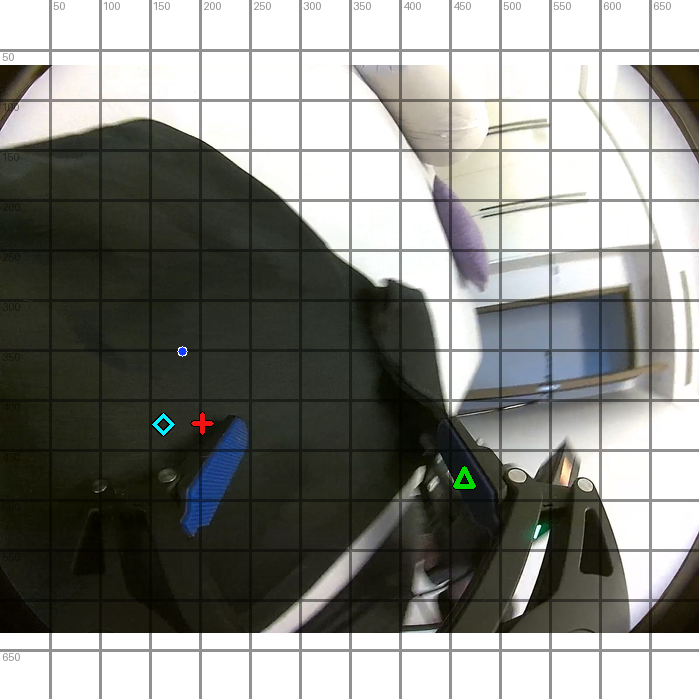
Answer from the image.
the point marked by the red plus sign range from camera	0.095 meters
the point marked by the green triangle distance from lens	0.081 meters
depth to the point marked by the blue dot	0.093 meters
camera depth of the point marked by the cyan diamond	0.081 meters
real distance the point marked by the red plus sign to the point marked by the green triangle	0.103 meters
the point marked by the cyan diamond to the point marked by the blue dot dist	0.030 meters
